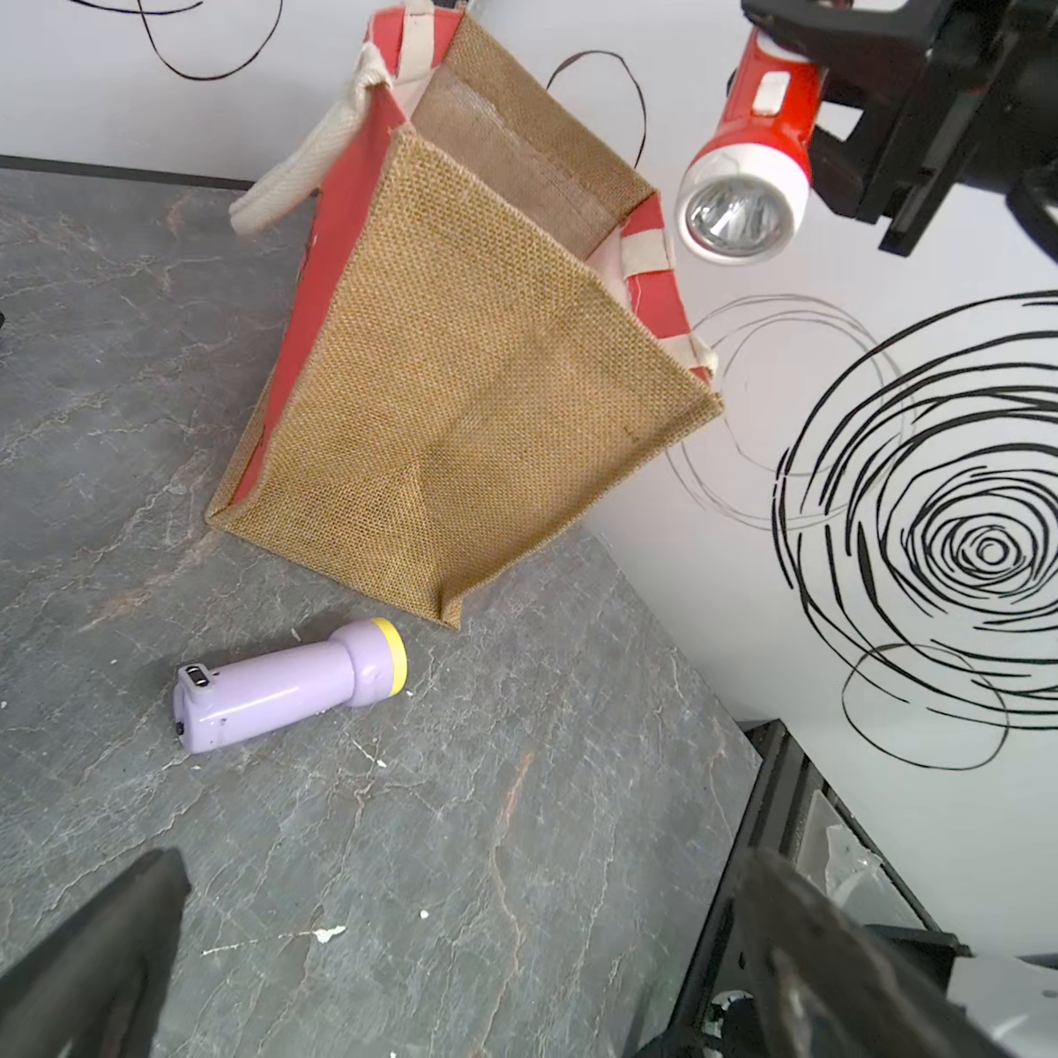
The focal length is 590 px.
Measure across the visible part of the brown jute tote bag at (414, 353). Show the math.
True size ~ 35.9 cm
Edge pixels: (242, 539), (608, 147)
Size in the image = sqrt((608 - 242)**2 + (539 - 147)**2) = 536 px
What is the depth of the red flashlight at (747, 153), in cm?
19.9
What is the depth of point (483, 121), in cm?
41.0
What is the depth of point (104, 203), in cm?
45.9
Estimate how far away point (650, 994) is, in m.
0.38
